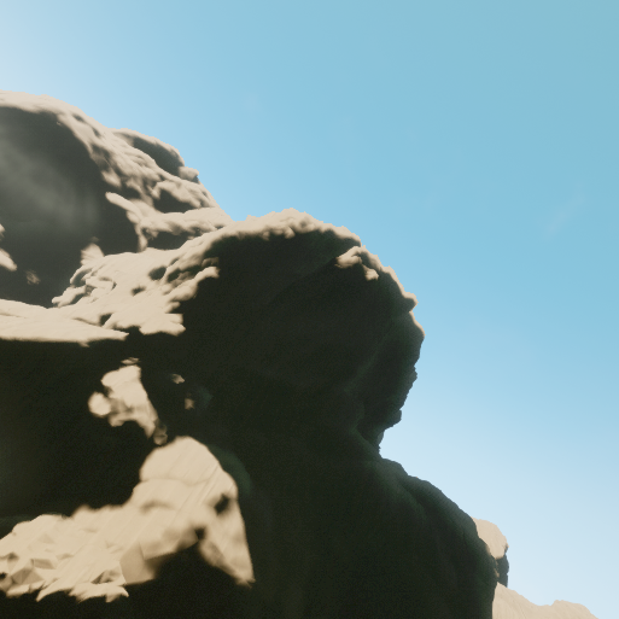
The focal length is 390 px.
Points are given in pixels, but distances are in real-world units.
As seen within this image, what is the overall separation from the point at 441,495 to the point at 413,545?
10.1m

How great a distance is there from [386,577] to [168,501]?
21897 millimetres

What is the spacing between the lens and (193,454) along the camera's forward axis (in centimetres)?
2738

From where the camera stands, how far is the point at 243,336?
3681 cm

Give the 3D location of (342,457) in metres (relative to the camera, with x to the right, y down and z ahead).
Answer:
(3.32, 15.08, 40.17)

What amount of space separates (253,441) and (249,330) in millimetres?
9876

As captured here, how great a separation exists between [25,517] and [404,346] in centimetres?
4001

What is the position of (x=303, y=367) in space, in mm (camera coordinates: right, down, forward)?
(-605, 5761, 39050)

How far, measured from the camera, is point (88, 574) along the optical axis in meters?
20.2

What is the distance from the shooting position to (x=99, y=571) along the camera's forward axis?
67.3ft

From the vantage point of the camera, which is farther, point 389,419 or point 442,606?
point 389,419

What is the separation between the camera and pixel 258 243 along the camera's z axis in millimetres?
36287

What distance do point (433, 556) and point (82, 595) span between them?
96.9 ft

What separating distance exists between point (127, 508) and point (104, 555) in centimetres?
255

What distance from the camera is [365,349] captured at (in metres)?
40.4

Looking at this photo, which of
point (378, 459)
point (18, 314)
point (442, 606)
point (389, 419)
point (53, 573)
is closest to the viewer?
point (53, 573)

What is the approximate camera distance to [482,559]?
3838cm

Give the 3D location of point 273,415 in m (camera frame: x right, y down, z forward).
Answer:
(-3.47, 10.14, 37.60)

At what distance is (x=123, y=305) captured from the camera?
34.0 metres

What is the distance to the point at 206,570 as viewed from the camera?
23.5 meters

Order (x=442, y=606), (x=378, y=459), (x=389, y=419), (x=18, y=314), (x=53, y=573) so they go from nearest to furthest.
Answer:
1. (x=53, y=573)
2. (x=18, y=314)
3. (x=442, y=606)
4. (x=378, y=459)
5. (x=389, y=419)

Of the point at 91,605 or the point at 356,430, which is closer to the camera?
the point at 91,605
